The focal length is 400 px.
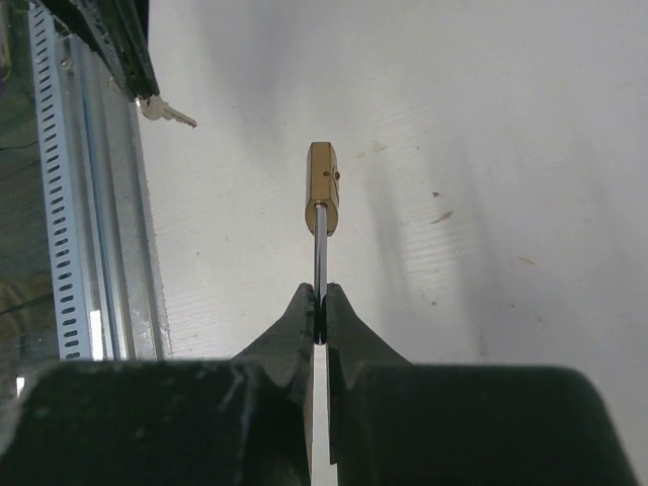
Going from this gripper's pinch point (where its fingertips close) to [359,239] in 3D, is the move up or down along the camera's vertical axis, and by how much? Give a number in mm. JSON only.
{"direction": "up", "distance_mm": 22}

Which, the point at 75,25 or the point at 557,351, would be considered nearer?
the point at 75,25

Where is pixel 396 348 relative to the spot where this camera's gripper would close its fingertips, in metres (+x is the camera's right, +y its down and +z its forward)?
(0.049, 0.051, 0.114)

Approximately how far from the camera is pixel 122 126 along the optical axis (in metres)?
0.365

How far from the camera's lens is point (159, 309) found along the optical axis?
333 millimetres

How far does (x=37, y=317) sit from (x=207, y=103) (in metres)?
0.270

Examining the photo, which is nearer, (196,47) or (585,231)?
(585,231)

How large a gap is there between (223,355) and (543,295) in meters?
0.229

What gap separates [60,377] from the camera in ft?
0.111

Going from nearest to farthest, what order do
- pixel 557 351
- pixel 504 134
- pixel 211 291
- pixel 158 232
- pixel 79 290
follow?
pixel 557 351, pixel 504 134, pixel 211 291, pixel 158 232, pixel 79 290

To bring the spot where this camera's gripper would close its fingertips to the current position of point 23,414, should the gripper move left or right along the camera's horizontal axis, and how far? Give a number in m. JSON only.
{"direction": "left", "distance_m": 0.023}

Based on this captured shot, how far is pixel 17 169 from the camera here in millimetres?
429

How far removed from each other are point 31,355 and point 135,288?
0.140 m

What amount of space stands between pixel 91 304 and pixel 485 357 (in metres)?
0.332

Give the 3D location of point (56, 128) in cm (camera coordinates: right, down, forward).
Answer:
(-27.0, -11.8, 39.1)

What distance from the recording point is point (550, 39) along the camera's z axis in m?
0.250

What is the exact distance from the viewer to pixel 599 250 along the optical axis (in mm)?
230

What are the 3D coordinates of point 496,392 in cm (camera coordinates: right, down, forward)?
(1.4, 1.2, 3.3)

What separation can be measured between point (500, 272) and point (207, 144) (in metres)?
0.246

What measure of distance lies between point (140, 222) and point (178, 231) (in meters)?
0.046

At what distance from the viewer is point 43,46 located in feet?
1.347

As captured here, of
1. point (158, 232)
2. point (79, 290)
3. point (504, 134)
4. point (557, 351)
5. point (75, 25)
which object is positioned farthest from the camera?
point (79, 290)

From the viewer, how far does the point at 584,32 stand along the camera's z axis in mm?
243

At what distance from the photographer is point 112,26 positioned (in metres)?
0.163

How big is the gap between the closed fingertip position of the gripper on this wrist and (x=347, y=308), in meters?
0.035

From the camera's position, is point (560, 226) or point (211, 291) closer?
point (560, 226)

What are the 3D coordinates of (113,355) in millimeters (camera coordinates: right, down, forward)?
(-185, 96, 341)
